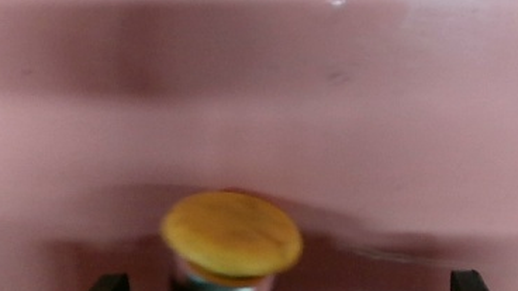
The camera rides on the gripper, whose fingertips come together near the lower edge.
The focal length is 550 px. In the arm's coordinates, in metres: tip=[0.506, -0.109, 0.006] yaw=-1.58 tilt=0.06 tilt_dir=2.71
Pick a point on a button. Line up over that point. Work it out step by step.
Button: pixel (232, 235)
Spot straight below the gripper: (295, 268)
Offset right in the picture ≈ -0.014 m
Offset up in the picture ≈ 0.024 m
Picture right, in the arm's axes = (cos(yaw), sin(yaw)) = (cos(-1.58), sin(-1.58)) = (-0.009, -1.000)
Picture up, in the arm's axes = (-sin(yaw), cos(yaw)) = (1.000, -0.009)
Move = offset right × picture right + offset up × picture up = -0.014 × (-0.009, -1.000) + 0.024 × (1.000, -0.009) = (0.024, 0.014) m
Goal = tip + move = (0.506, -0.109) + (0.024, 0.014) = (0.530, -0.095) m
Length of the move = √(0.024² + 0.014²) = 0.028 m
Already lined up (within 0.02 m)? 0.028 ≥ 0.02, so no
